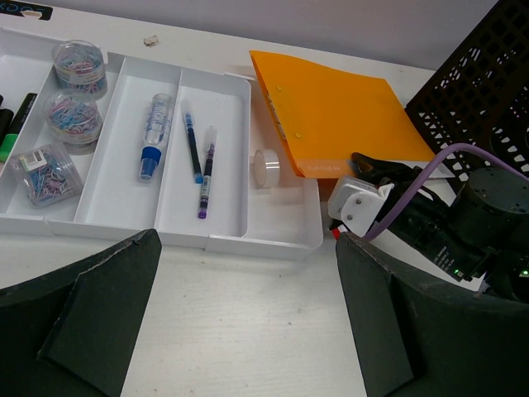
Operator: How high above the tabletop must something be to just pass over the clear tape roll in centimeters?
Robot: 4.8 cm
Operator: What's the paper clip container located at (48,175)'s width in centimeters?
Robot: 5.4 cm
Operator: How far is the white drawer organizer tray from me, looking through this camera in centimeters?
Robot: 43.1 cm
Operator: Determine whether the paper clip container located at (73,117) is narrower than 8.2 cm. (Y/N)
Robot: Y
